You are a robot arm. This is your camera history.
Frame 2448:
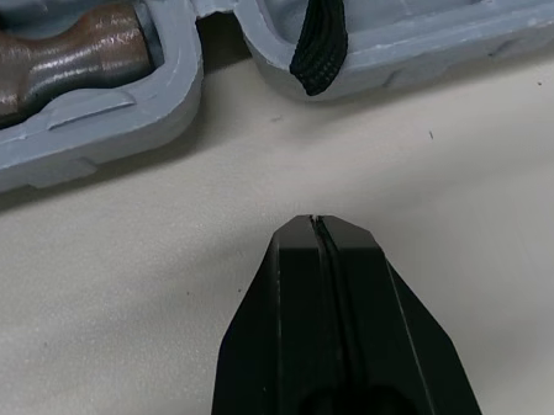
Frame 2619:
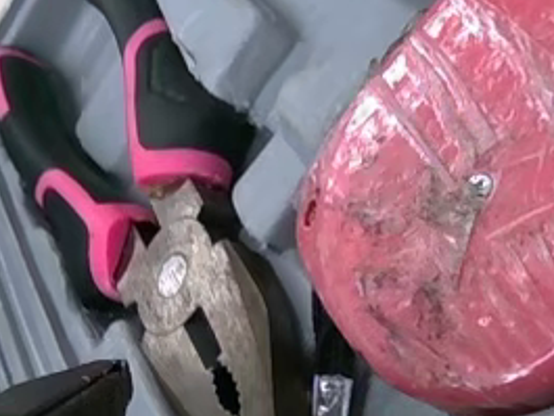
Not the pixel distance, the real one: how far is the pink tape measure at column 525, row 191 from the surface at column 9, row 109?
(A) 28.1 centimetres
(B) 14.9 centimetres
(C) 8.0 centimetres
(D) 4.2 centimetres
B
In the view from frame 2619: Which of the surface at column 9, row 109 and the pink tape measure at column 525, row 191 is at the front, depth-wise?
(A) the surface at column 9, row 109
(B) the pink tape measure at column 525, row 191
B
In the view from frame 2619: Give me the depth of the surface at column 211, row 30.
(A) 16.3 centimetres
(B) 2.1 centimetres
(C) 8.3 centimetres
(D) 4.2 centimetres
A
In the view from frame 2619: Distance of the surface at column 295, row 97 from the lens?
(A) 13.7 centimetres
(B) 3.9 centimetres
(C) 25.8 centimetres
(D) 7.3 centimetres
A
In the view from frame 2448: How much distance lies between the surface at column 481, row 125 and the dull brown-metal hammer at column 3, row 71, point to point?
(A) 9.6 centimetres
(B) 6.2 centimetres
A
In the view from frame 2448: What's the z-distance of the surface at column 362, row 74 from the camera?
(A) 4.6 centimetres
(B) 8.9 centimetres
B
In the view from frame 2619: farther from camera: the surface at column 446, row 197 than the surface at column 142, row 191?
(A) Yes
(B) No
B
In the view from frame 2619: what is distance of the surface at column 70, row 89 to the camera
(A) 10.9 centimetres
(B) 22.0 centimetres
B
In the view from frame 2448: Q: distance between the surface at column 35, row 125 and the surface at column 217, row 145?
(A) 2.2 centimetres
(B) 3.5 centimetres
B
